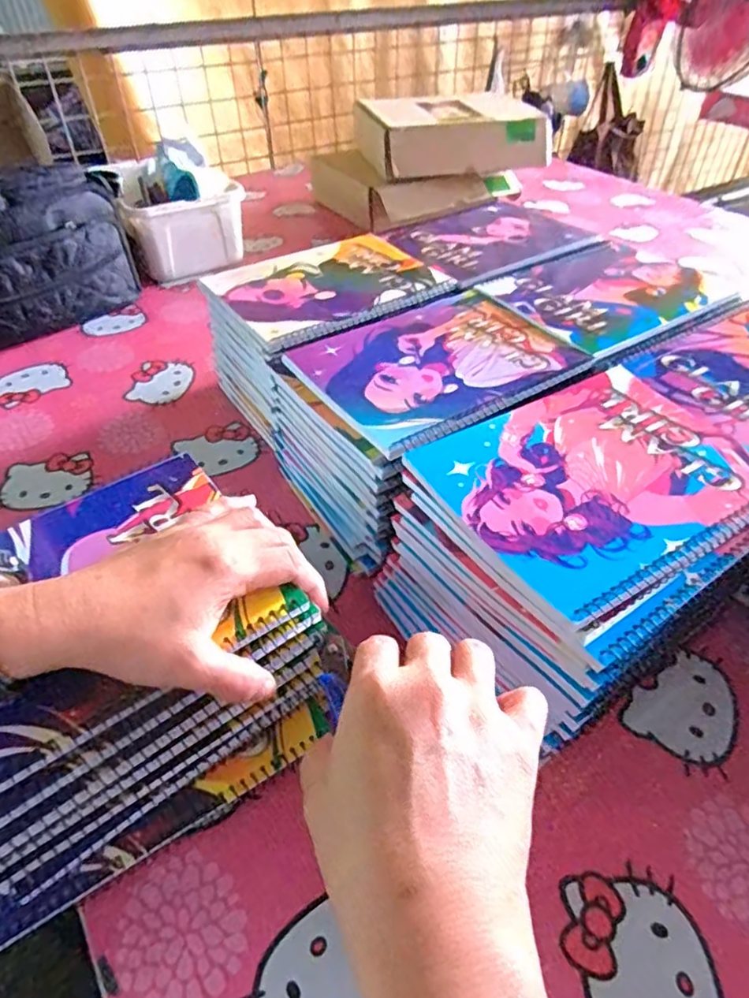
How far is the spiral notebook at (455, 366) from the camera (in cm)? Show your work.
Edge pixels: (283, 360), (591, 360)
Real span ≈ 24.3 cm
Apparent span = 591 - 283 = 308 px
Focal length ≈ 600 px
Depth = focal length * real span / apparent span = 600 * 24.3 / 308 = 47.3 cm
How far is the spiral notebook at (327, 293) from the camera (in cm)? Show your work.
Edge pixels: (231, 329), (441, 271)
Real span ≈ 20.6 cm
Apparent span = sqrt((441 - 231)^2 + (329 - 271)^2) = 218 px
Depth = focal length * real span / apparent span = 600 * 20.6 / 218 = 56.7 cm
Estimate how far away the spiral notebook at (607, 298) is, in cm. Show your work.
Edge pixels: (479, 286), (706, 304)
Real span ≈ 20.8 cm
Apparent span = sqrt((706 - 479)^2 + (304 - 286)^2) = 228 px
Depth = focal length * real span / apparent span = 600 * 20.8 / 228 = 54.7 cm
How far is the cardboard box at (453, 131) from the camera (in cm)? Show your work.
Edge pixels: (355, 142), (552, 130)
Real span ≈ 33.5 cm
Apparent span = sqrt((552 - 355)^2 + (142 - 130)^2) = 197 px
Depth = focal length * real span / apparent span = 600 * 33.5 / 197 = 102.0 cm
